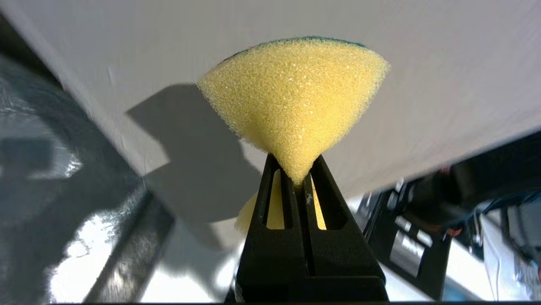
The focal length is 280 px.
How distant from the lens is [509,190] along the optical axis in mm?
354

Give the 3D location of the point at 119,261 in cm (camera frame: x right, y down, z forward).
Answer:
(-17.6, 12.2, 31.6)

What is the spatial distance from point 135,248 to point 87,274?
0.053 meters

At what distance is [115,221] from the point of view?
33.1 centimetres

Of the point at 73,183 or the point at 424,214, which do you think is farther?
the point at 424,214

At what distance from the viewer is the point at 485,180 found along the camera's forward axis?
0.379 m

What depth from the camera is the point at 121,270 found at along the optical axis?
0.313 metres

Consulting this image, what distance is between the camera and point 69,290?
0.952ft

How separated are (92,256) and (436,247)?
1.763 ft

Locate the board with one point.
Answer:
(422, 64)

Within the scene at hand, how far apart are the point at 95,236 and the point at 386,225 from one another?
1.452 feet

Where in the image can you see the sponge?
[296, 97]

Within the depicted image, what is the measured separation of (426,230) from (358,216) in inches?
4.80

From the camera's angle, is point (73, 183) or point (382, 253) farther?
point (382, 253)

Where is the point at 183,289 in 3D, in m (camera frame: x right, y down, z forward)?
(-0.105, 0.159, 0.327)

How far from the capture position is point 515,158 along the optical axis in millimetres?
355

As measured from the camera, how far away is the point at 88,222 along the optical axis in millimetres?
319

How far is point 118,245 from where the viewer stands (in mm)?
322
